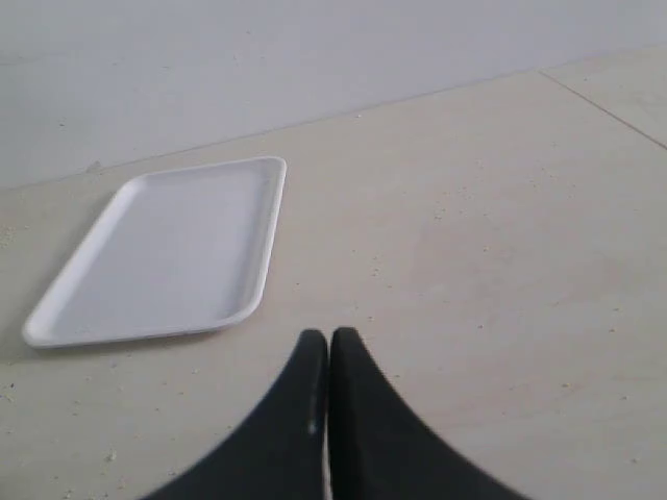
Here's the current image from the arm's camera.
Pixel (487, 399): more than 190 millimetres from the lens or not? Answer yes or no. yes
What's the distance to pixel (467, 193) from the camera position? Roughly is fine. 49 centimetres
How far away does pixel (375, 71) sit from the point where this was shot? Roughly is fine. 66 centimetres
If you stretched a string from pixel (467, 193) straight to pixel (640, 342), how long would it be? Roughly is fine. 21 centimetres
